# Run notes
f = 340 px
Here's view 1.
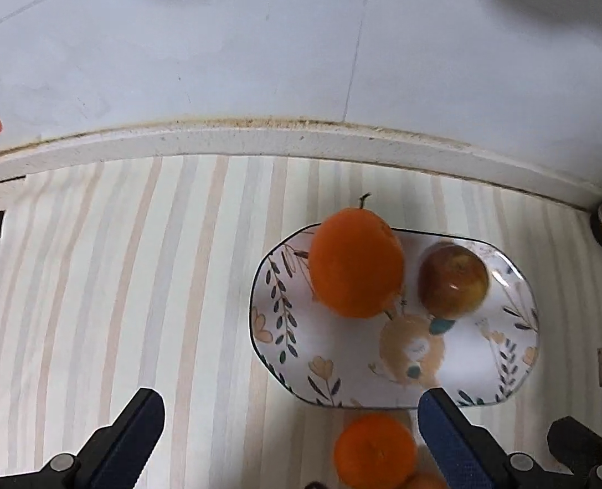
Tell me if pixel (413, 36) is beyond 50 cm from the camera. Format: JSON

{"result": false}

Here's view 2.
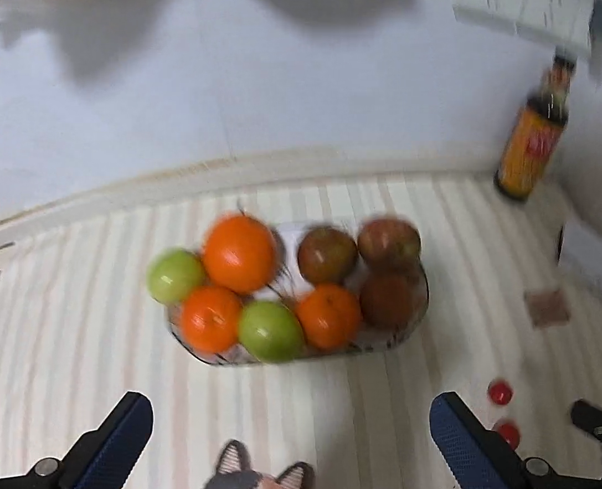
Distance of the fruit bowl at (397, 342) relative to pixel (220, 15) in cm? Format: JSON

{"result_cm": 36.2}

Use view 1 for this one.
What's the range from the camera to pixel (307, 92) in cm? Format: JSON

{"result_cm": 29.9}

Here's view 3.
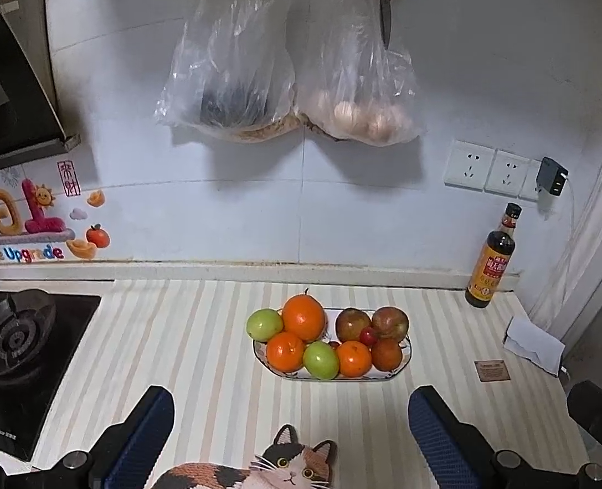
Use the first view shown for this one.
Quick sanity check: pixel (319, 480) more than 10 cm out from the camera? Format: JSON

{"result": true}

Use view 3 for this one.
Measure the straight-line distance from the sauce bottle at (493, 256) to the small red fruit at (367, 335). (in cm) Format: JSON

{"result_cm": 31.6}

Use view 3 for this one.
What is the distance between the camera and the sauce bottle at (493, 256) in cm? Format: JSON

{"result_cm": 60.2}

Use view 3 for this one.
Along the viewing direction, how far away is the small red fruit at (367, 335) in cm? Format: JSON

{"result_cm": 52.6}

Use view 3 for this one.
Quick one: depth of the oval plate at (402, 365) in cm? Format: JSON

{"result_cm": 51.2}

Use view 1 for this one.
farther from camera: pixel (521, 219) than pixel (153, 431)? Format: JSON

{"result": true}

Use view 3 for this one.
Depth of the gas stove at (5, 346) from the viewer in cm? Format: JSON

{"result_cm": 48.3}

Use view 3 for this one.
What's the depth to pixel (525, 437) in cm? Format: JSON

{"result_cm": 41.3}

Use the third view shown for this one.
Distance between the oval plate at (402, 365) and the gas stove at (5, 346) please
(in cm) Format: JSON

{"result_cm": 78.7}

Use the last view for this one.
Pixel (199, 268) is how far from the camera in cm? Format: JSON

{"result_cm": 68.7}

